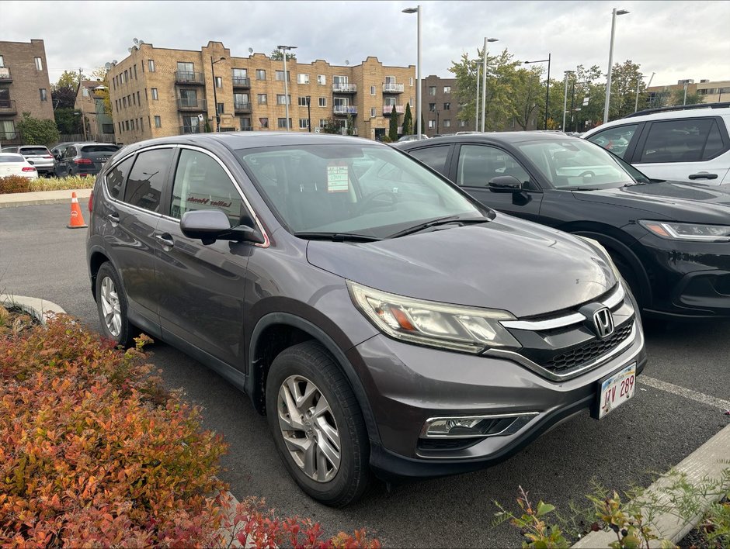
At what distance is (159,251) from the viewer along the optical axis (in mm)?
3828

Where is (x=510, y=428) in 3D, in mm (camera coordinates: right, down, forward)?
(600, 635, 2336)

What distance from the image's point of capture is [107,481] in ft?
7.24

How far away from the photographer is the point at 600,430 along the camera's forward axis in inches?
133

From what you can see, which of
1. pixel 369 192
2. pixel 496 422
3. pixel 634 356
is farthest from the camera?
pixel 369 192

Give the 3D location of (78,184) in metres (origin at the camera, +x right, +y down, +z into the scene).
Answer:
(-9.90, -3.12, 19.58)

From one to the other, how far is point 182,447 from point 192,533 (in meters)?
0.56

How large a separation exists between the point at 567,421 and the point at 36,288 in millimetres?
6626

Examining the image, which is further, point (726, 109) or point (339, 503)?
point (726, 109)

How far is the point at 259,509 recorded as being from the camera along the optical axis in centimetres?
283

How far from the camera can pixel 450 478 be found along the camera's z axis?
117 inches

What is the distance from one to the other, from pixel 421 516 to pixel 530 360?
94cm

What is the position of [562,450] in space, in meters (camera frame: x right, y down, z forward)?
(1.11, 0.99, 3.19)

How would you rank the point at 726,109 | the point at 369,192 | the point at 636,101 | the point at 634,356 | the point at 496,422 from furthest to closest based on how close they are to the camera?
the point at 636,101
the point at 726,109
the point at 369,192
the point at 634,356
the point at 496,422

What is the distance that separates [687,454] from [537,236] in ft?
4.75

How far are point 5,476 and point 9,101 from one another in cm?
6751

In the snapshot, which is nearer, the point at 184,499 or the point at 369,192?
the point at 184,499

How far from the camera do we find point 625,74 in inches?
2736

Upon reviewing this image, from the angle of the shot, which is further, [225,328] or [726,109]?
[726,109]

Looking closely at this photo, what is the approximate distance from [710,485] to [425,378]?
4.32 feet

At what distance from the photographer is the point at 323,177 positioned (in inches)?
137

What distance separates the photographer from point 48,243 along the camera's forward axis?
1016cm

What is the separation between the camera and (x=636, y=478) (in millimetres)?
2891
